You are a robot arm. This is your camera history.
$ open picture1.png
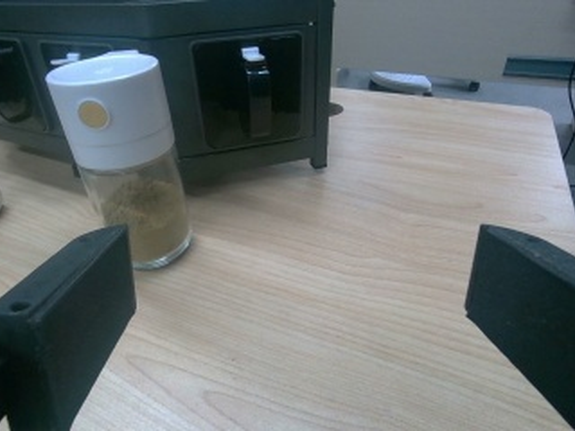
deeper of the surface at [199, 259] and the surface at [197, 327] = the surface at [199, 259]
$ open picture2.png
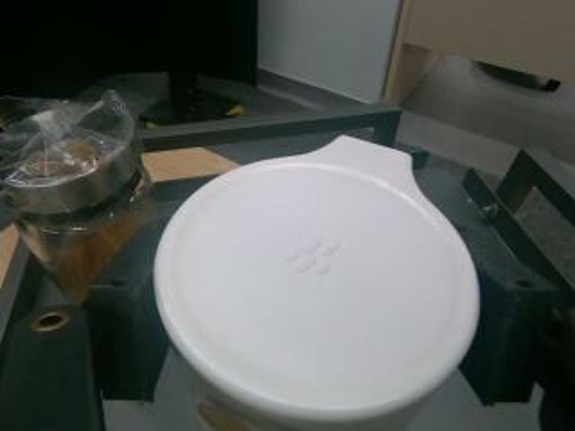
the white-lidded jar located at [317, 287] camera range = 7.3 cm
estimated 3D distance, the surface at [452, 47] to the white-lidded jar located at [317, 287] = 158.0 cm
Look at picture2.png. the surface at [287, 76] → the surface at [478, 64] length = 104.9 cm
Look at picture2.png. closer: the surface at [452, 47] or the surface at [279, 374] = the surface at [279, 374]
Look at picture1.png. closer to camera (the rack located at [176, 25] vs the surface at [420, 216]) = the rack located at [176, 25]
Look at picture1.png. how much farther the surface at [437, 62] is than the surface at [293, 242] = 131.4 cm
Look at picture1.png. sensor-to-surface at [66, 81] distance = 16.5 cm
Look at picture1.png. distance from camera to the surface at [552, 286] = 7.4 cm
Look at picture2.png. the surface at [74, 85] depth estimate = 148.8 cm
